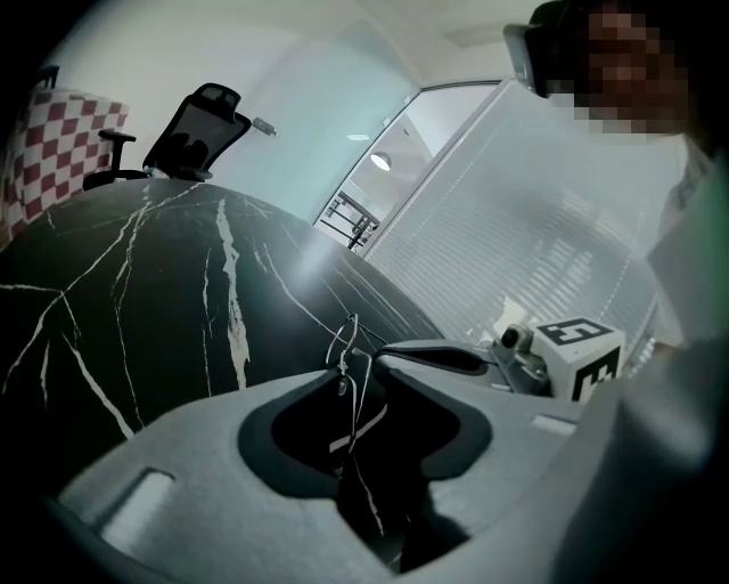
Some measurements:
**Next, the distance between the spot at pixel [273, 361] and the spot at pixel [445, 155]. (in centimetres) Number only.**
114.7

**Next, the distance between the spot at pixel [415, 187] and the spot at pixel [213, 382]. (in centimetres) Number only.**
103.8

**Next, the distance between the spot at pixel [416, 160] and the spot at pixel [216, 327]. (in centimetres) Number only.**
350.8

